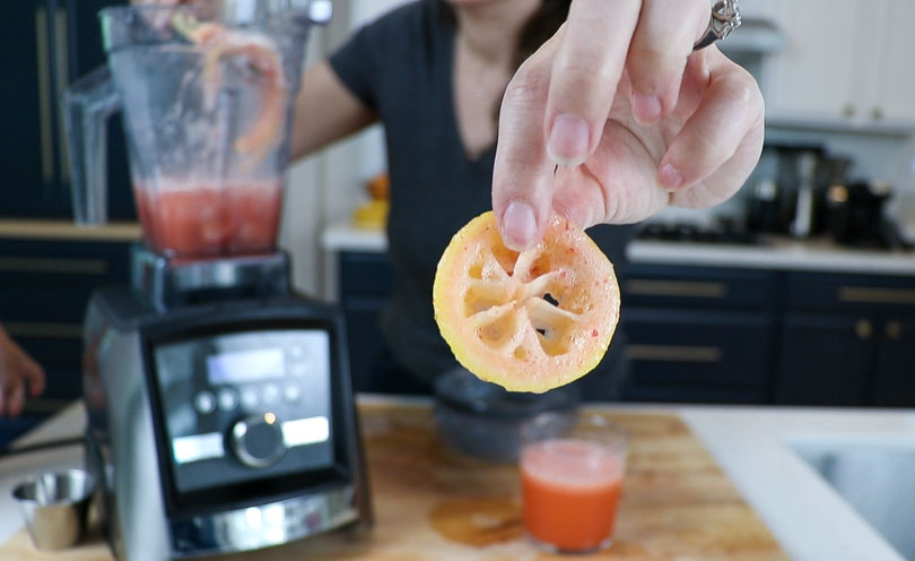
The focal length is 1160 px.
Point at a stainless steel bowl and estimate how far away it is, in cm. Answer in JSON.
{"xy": [55, 507], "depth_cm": 73.6}
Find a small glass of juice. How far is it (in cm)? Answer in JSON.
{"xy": [572, 483], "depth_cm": 76.3}
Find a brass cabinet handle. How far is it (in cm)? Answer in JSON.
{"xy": [44, 96], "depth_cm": 193.1}
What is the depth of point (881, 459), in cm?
95.0
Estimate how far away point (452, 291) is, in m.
0.485
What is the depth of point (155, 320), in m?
0.721
